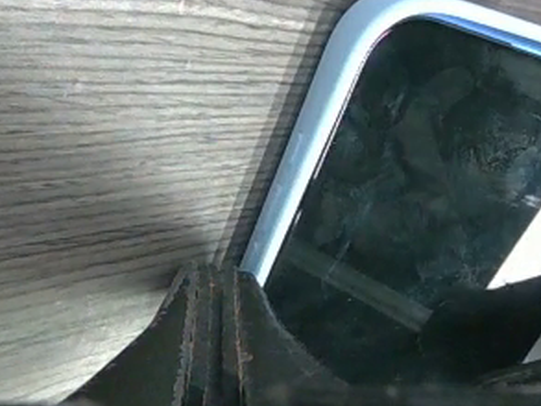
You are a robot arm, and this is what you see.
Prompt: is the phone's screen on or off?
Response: off

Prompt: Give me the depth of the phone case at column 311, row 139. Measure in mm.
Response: 140

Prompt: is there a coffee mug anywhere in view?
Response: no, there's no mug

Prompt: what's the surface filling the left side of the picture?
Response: a grey wood-grain tabletop

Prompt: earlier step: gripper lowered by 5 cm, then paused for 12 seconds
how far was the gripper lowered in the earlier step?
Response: the gripper was lowered by 5 cm.

